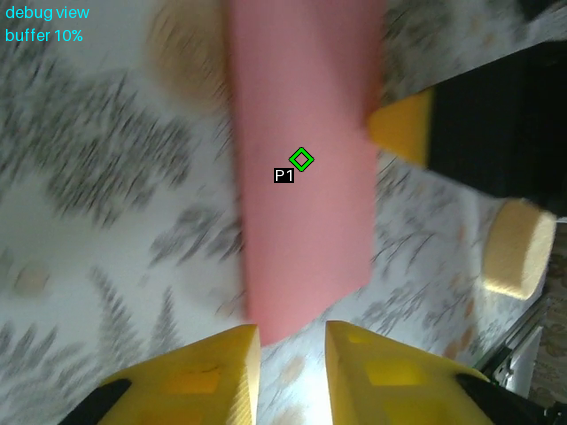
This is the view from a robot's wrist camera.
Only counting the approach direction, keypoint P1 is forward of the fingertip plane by 88 mm.
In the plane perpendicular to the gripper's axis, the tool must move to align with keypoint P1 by 5 mm right and 23 mm up.
